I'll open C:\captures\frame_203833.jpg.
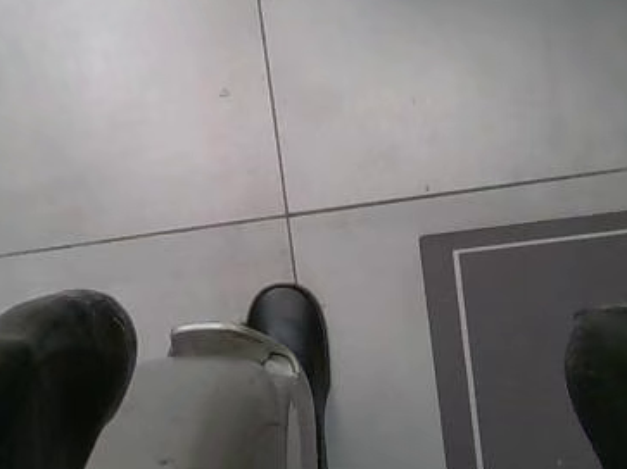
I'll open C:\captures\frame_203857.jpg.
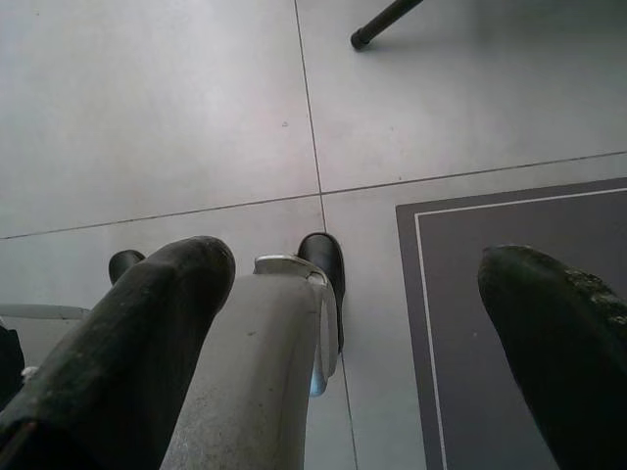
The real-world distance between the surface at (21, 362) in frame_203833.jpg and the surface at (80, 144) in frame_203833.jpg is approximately 58 cm.
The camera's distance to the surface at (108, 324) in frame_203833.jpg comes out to 9 cm.
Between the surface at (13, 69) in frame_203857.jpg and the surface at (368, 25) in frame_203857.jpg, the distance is 56 cm.
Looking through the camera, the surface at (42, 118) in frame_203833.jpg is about 61 cm away.
